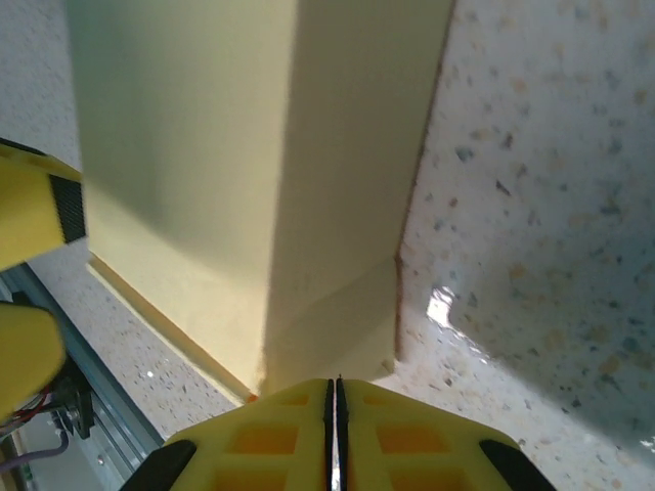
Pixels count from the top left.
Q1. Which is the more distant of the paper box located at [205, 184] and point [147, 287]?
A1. Point [147, 287].

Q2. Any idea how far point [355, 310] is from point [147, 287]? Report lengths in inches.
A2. 2.7 inches.

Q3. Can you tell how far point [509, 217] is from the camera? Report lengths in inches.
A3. 3.5 inches.

